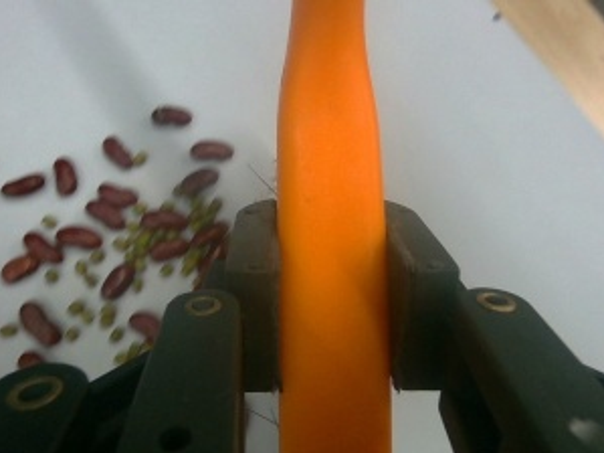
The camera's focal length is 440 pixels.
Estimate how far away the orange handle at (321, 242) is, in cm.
8.5
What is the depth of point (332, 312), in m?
0.081
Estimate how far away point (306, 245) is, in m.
0.082
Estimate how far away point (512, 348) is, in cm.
6.1
